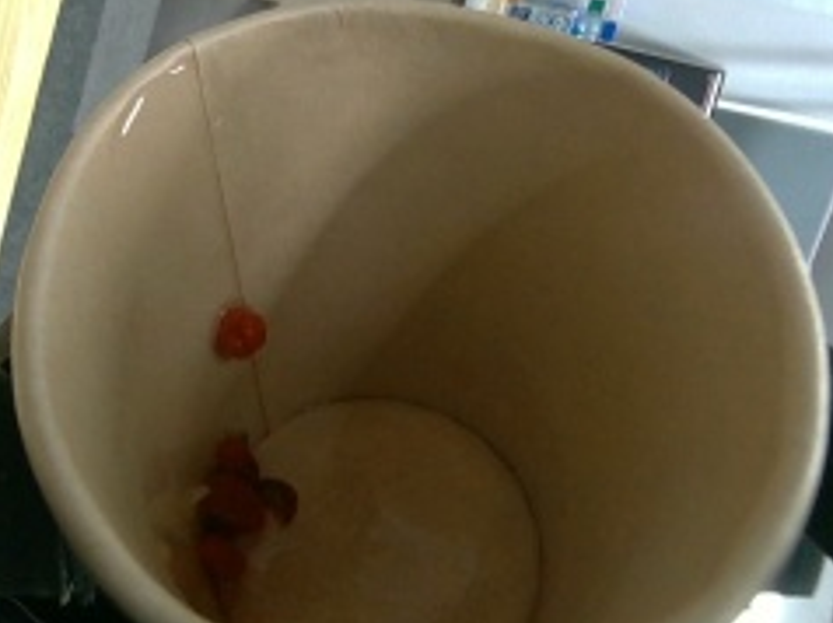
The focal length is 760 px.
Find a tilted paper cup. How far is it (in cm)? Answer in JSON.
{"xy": [411, 344], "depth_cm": 14.0}
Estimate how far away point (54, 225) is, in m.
0.074
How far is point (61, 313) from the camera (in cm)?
7.4
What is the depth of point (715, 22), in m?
1.408
